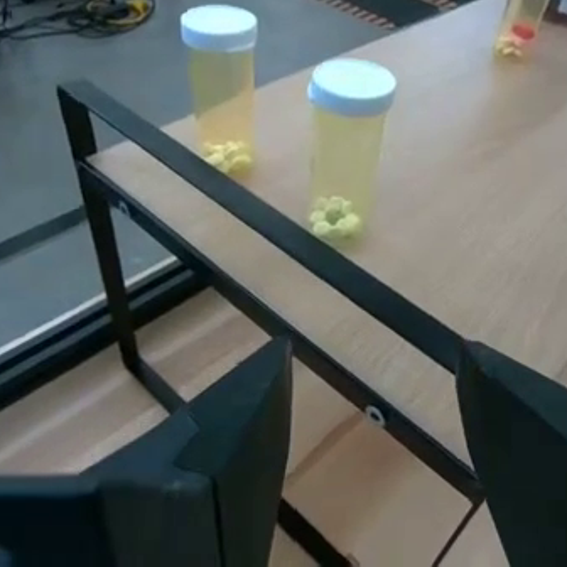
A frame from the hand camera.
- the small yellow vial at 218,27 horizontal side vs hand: left
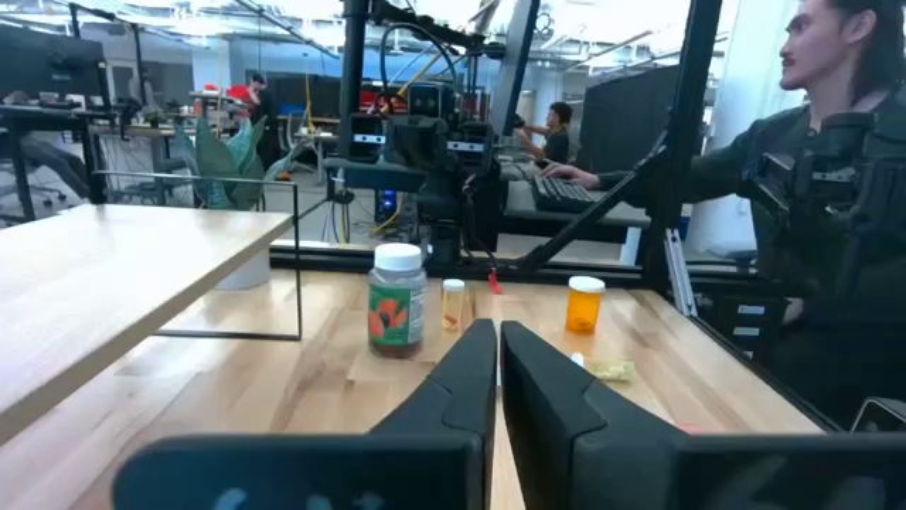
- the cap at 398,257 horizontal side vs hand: left
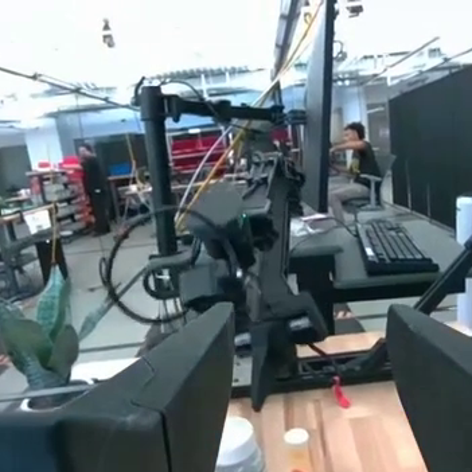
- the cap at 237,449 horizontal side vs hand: left
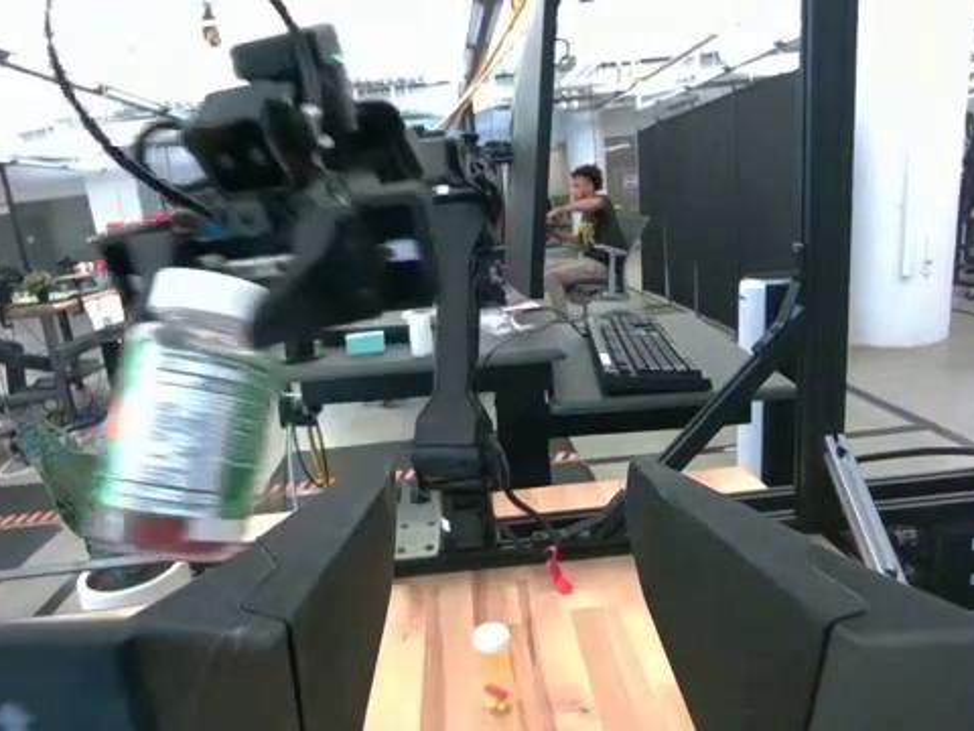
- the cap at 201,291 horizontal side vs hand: left
